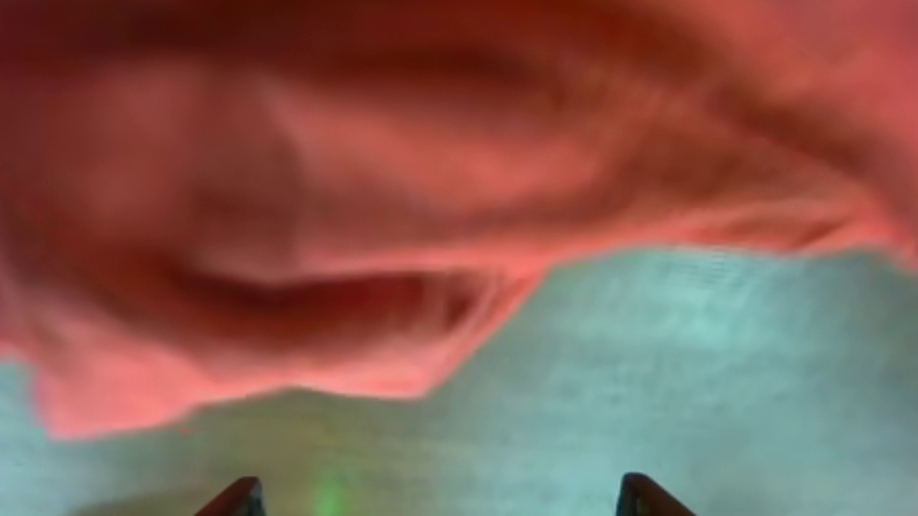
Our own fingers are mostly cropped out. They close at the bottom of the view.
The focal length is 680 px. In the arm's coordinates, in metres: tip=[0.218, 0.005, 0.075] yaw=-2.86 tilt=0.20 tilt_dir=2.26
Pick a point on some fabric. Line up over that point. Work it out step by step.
Fabric: pixel (327, 105)
Going straight down, the gripper lands at: (421, 267)
Offset right in the image ≈ -0.018 m
Offset up in the image ≈ 0.032 m
Image right, in the arm's axes = (cos(yaw), sin(yaw)) = (cos(-2.86), sin(-2.86)) = (-0.961, -0.278)
Image up, in the arm's axes = (-sin(yaw), cos(yaw)) = (0.278, -0.961)
Move = offset right × image right + offset up × image up = -0.018 × (-0.961, -0.278) + 0.032 × (0.278, -0.961) = (0.026, -0.026) m
New position = tip + move = (0.218, 0.005) + (0.026, -0.026) = (0.244, -0.021) m
Distance to move = √(0.026² + (-0.026)²) = 0.037 m
Lined up before moving (within 0.02 m)? 0.037 ≥ 0.02, so no
